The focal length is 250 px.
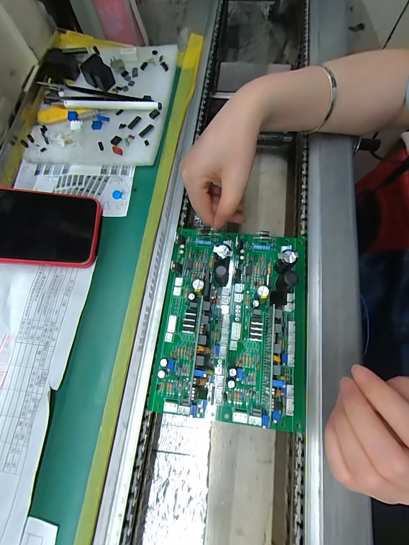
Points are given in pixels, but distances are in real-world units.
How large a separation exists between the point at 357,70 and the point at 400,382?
279 millimetres

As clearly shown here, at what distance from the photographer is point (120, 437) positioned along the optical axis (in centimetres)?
20.9

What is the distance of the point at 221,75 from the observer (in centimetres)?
47.5

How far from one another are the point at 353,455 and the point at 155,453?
23.6cm

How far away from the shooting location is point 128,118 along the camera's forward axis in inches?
11.80

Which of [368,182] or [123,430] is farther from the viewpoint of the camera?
[368,182]

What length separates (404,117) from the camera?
0.896 ft

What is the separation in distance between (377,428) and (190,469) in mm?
239

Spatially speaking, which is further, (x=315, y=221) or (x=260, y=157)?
(x=260, y=157)

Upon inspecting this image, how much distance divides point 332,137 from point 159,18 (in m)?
0.489

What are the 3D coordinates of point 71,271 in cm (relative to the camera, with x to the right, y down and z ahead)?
(-13.4, -0.1, 25.8)

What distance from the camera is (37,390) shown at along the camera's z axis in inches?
8.86

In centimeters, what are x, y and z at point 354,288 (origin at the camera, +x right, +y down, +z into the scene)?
(13.9, 1.5, 23.5)

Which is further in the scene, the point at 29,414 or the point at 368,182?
the point at 368,182

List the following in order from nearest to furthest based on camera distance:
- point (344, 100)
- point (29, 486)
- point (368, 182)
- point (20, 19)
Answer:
point (29, 486)
point (344, 100)
point (20, 19)
point (368, 182)

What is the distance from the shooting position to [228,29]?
473 mm

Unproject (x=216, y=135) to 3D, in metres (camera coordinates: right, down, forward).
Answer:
(0.011, -0.121, 0.225)

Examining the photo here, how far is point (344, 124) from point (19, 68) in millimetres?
474

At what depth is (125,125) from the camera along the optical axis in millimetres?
297

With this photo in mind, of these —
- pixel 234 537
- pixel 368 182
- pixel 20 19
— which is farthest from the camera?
pixel 368 182

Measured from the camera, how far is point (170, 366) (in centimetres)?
22.4

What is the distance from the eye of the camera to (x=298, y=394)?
22.7 centimetres

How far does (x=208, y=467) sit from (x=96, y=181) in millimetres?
351
